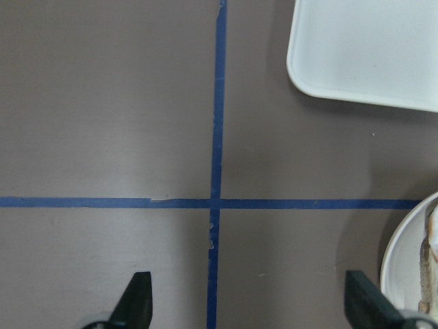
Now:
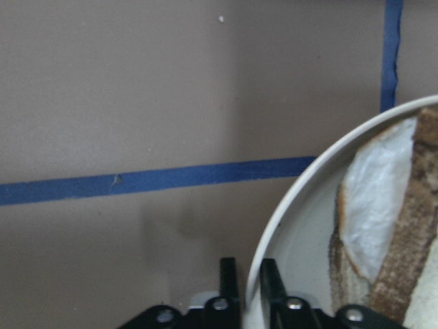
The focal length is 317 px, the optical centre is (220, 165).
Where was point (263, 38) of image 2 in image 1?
[394, 142]
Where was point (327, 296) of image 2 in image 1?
[418, 274]
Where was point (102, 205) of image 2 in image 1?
[309, 214]
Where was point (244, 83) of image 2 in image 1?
[383, 162]
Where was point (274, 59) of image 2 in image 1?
[398, 151]
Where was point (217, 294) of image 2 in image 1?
on the gripper
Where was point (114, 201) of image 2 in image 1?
[315, 213]
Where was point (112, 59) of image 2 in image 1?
[325, 149]
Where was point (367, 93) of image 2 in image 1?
out of view
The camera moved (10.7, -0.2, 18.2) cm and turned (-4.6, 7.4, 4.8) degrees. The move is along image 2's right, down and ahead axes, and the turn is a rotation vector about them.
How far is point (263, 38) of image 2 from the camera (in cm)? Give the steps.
In image 1: (394, 142)
Lens distortion: small
With the camera's turn undone = (394, 142) rotated by (4.6, -7.4, -4.8) degrees = (342, 106)
Disparity in x = 342 − 263 = 79 px
Pixels from centre = 342 − 220 = 122 px
Depth = (focal length × move right − pixels from centre × move ahead) ÷ disparity = (317 × 10.7 − 122 × 18.2) ÷ 79 = (3391.9 − 2220.4) ÷ 79 = 1171.5 ÷ 79 = 14.8 cm
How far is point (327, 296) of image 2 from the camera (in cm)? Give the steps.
In image 1: (418, 274)
Lens distortion: small
With the camera's turn undone = (418, 274) rotated by (4.6, -7.4, -4.8) degrees = (368, 226)
Disparity in y = 226 − 296 = -70 px
Pixels from centre = 226 − 165 = 61 px
Depth = (focal length × move down − pixels from centre × move ahead) ÷ disparity = (317 × (-0.2) − 61 × 18.2) ÷ (-70) = (-63.4 − 1110.2) ÷ (-70) = -1173.6 ÷ (-70) = 16.8 cm
